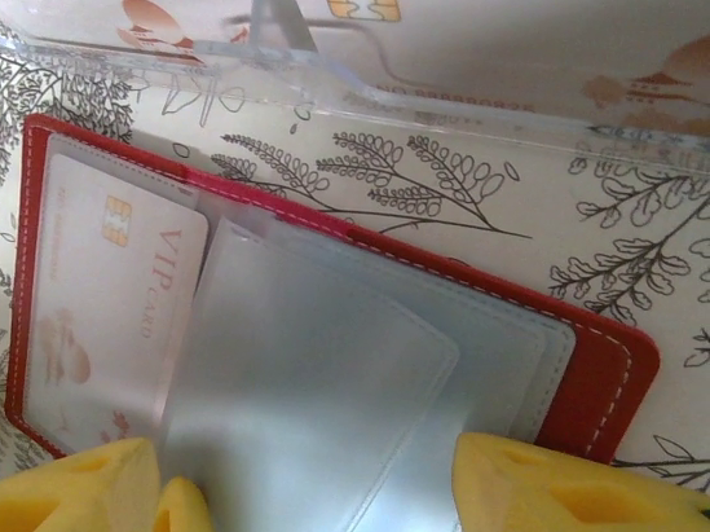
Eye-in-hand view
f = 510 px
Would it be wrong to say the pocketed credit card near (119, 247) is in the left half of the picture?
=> no
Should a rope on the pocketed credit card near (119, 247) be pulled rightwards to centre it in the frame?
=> yes
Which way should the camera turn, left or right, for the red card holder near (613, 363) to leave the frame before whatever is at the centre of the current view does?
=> left
